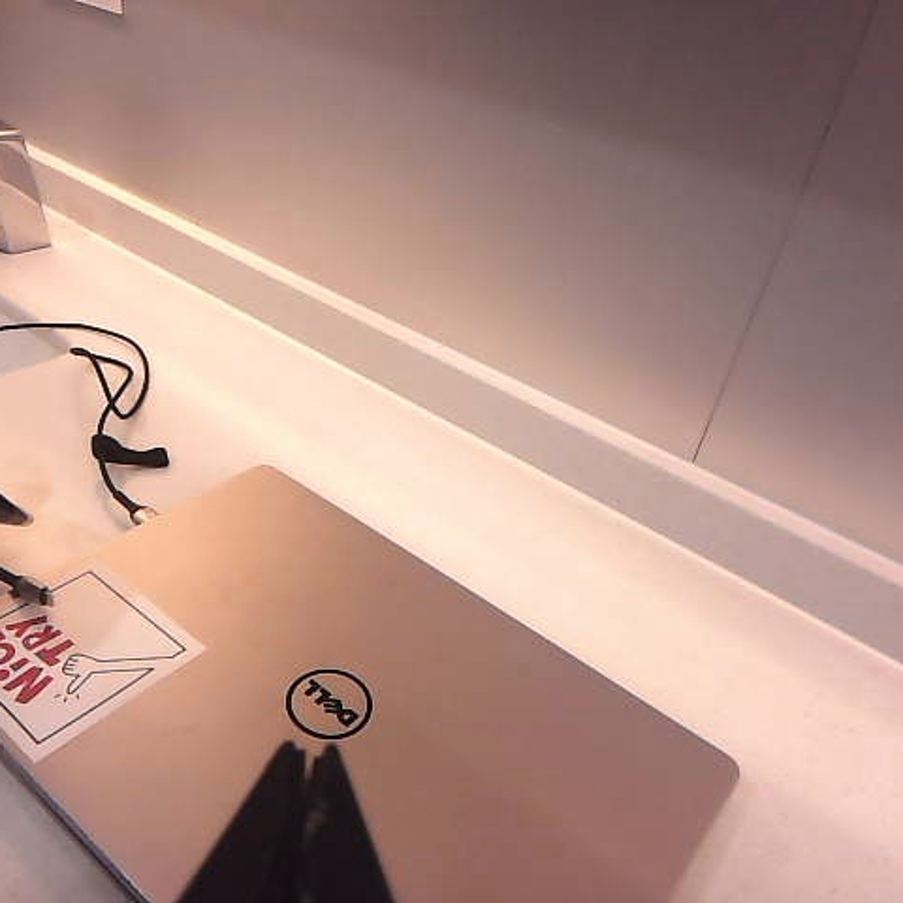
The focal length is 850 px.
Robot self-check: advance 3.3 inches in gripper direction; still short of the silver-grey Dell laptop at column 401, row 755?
yes
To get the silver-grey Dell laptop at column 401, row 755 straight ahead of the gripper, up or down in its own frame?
down
